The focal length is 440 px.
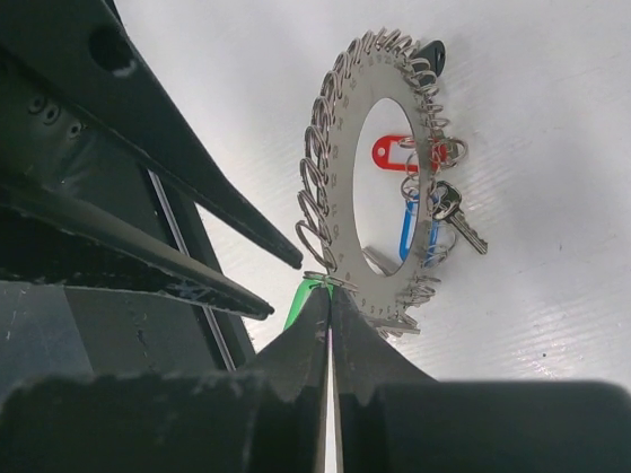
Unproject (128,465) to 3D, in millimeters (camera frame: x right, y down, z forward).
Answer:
(-13, 16, 30)

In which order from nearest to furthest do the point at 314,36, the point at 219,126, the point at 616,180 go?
the point at 616,180 → the point at 314,36 → the point at 219,126

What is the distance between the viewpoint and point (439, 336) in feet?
0.921

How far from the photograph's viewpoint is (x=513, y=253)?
0.857ft

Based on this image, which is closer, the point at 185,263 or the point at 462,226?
the point at 185,263

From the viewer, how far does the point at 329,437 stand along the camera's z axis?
89mm

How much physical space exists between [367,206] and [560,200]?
11.7 cm

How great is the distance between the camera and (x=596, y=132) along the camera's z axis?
0.791 feet

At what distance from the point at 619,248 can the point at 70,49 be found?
0.270 m

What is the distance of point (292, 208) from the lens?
0.319 m

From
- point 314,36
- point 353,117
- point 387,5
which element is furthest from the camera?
point 314,36

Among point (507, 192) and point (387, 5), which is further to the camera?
point (387, 5)

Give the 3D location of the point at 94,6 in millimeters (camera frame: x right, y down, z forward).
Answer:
(-37, -38, 75)

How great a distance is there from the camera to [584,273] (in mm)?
246

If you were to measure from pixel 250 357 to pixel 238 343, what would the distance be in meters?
0.014

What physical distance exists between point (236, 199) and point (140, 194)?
0.291 meters

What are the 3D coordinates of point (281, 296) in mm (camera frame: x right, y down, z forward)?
(-25, 44, 326)

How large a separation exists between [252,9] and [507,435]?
351mm

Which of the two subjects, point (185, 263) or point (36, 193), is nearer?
point (36, 193)

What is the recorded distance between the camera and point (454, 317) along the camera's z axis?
0.907ft

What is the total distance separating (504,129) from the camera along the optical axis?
26.0 centimetres

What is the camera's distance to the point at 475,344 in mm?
272

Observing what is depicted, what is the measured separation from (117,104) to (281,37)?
26.0 centimetres
